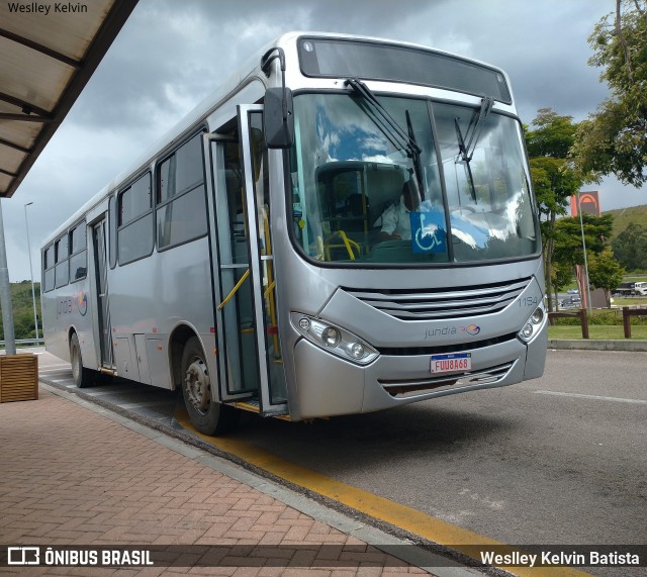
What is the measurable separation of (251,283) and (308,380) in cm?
89

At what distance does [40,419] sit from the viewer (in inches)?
348

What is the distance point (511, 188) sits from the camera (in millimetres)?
5996

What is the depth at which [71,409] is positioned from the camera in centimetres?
959

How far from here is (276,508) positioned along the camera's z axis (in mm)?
4348

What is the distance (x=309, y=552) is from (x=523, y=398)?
16.1ft

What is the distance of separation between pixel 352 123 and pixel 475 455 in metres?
2.90

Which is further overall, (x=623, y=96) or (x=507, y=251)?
(x=623, y=96)

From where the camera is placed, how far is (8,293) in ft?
40.6

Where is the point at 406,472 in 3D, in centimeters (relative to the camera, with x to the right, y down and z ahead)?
(65, 144, 518)

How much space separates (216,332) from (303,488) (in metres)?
1.62

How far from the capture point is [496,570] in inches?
132

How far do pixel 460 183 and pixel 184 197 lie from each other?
299 centimetres

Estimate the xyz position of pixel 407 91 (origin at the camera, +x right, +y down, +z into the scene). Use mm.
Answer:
(703, -1641, 5504)

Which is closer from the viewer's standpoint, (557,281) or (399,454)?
(399,454)

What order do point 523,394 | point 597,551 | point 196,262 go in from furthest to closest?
1. point 523,394
2. point 196,262
3. point 597,551

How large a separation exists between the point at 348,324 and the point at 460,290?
108 cm

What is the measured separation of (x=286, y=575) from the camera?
3348 mm

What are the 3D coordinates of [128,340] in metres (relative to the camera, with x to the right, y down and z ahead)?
(-2.66, 0.71, 9.05)

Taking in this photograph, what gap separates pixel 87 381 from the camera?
1276 cm

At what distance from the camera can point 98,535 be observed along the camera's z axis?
4.07 m

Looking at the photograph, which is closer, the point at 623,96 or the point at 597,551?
the point at 597,551

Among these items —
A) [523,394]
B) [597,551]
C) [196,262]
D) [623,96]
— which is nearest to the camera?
[597,551]
